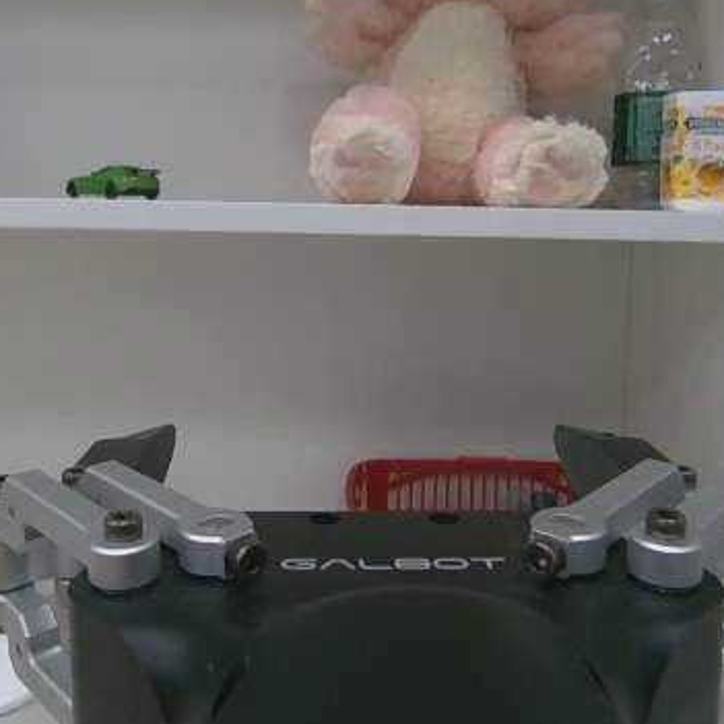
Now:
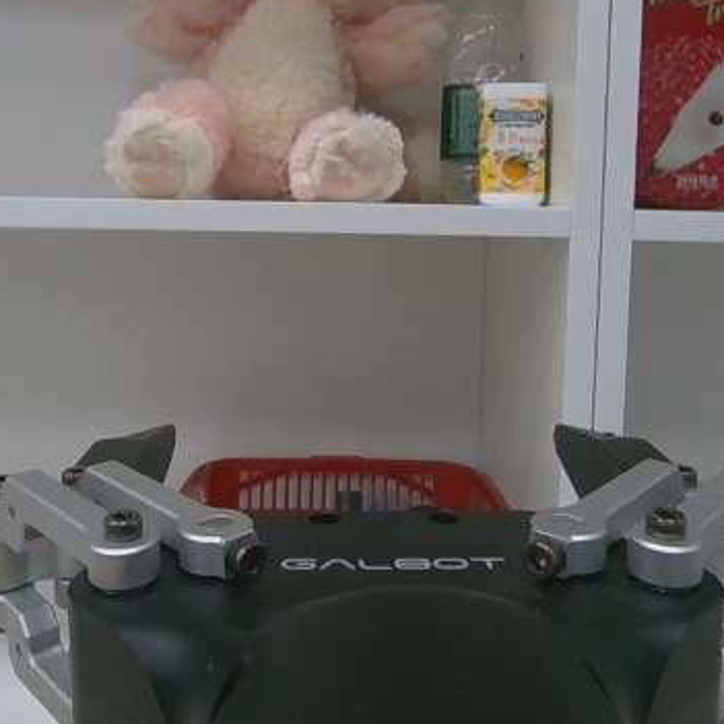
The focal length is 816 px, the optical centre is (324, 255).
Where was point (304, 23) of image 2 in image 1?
[482, 31]
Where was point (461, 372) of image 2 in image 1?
[605, 376]
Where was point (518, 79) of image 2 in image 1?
[705, 87]
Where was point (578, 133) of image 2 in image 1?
out of view
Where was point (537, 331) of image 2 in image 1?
[721, 335]
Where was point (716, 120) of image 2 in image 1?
out of view
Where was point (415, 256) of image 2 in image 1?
[562, 261]
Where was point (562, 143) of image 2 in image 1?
out of view
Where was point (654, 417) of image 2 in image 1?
out of view
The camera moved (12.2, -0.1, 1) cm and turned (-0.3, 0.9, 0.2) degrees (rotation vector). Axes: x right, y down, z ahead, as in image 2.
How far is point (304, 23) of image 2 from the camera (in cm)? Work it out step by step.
In image 1: (482, 31)
Lens distortion: small
Without the rotation = (482, 31) rotated by (0.3, -0.9, -0.2) degrees = (468, 27)
Parallax in x = 468 - 304 = 164 px
Pixels from centre = 468 - 324 = 144 px
Depth = (focal length · move right - pixels from centre · move ahead) / parallax = (816 · 12.2 - 144 · 1) / 164 = (9955.2 - 144) / 164 = 9811.2 / 164 = 59.8 cm
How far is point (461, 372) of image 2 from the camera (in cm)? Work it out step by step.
In image 1: (605, 376)
Lens distortion: small
Without the rotation = (605, 376) rotated by (0.3, -0.9, -0.2) degrees = (591, 370)
Parallax in x = 591 - 461 = 130 px
Pixels from centre = 591 - 324 = 267 px
Depth = (focal length · move right - pixels from centre · move ahead) / parallax = (816 · 12.2 - 267 · 1) / 130 = (9955.2 - 267) / 130 = 9688.2 / 130 = 74.5 cm
